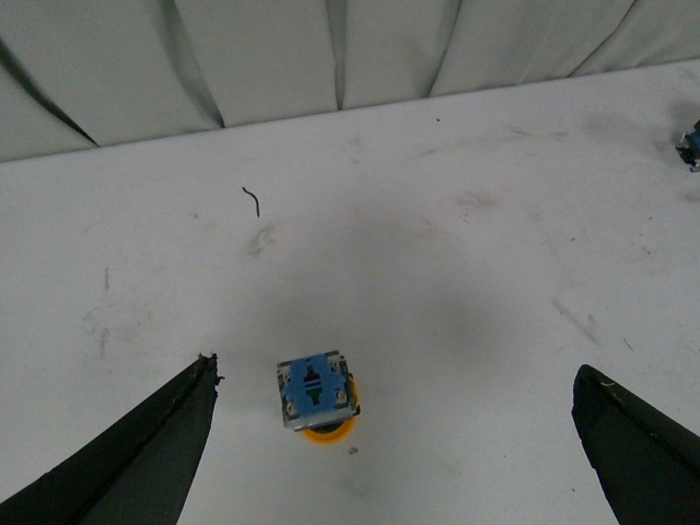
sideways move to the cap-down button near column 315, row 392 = left: 26 millimeters
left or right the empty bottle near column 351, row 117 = can't see any empty bottle
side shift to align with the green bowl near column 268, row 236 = not in view
